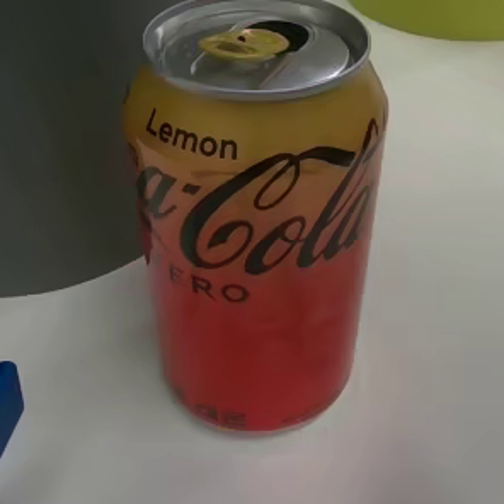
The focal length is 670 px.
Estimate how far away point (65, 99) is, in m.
0.21
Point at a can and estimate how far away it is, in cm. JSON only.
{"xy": [257, 210], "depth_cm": 14.8}
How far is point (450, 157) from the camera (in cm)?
33.1
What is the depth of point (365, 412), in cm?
21.7
